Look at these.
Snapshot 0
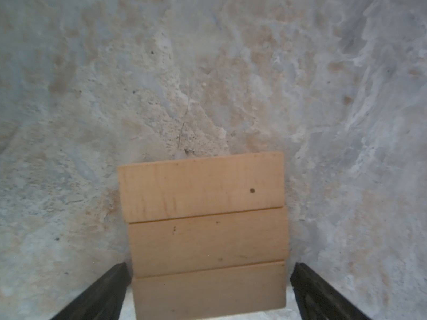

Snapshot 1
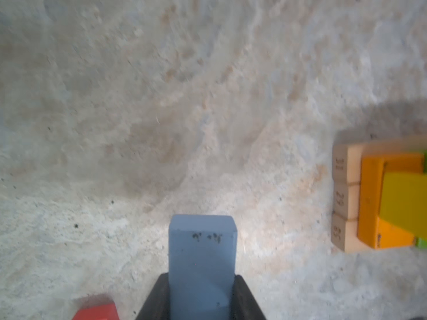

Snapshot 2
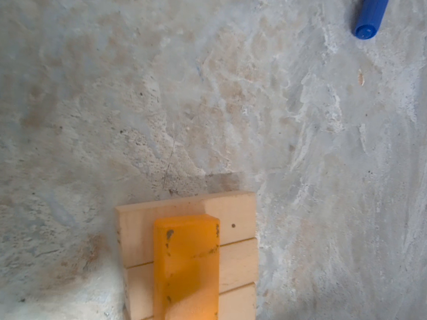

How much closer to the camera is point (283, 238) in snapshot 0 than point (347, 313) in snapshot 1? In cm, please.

8.9

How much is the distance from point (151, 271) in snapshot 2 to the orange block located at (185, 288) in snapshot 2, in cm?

1.9

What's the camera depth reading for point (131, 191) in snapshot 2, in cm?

12.0

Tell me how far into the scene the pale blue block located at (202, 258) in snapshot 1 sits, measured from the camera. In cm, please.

7.8

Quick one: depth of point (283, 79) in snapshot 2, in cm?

17.2

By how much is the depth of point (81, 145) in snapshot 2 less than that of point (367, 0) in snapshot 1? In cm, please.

3.7

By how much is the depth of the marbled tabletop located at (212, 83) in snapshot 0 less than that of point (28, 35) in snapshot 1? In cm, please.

2.8

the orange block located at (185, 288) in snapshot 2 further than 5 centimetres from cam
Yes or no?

yes

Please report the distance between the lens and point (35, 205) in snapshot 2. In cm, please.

9.9

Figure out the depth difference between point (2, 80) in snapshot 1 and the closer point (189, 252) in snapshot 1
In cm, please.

4.4

